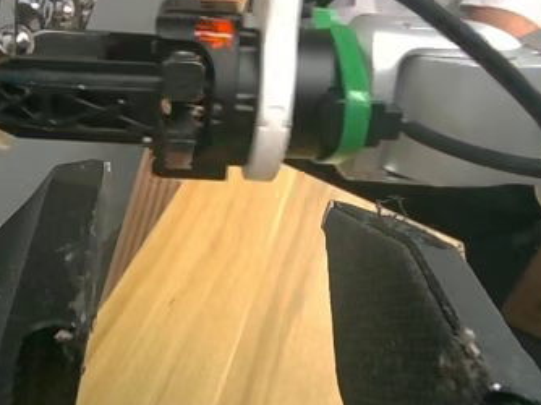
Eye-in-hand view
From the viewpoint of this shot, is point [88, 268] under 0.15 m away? yes
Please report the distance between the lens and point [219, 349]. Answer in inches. about 17.8 in
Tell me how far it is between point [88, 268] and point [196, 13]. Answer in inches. about 6.0 in
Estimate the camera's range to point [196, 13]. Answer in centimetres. about 20.6 cm
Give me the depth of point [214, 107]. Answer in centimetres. about 19.8 cm
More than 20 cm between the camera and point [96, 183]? no
